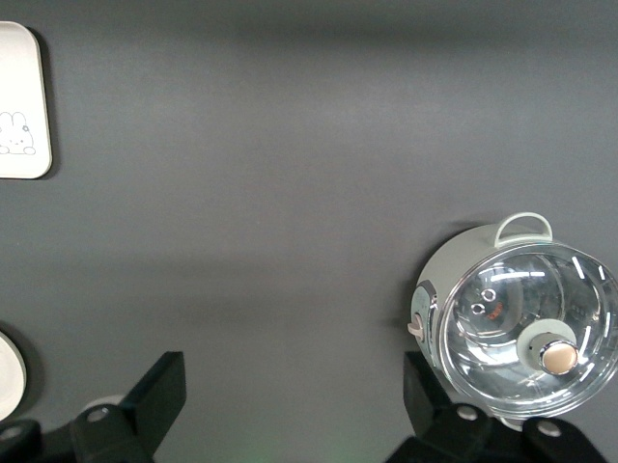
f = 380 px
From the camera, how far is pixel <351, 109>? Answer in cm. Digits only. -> 54.5
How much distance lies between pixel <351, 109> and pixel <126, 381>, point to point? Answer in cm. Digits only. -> 58.6
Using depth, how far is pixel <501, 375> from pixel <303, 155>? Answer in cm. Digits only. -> 42.5
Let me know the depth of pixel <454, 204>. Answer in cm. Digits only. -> 56.9
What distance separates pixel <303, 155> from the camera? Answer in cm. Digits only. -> 56.0
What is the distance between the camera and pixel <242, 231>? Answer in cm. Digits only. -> 58.4
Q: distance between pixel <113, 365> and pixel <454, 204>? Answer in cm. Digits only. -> 62.3
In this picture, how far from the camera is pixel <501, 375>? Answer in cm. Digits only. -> 52.3
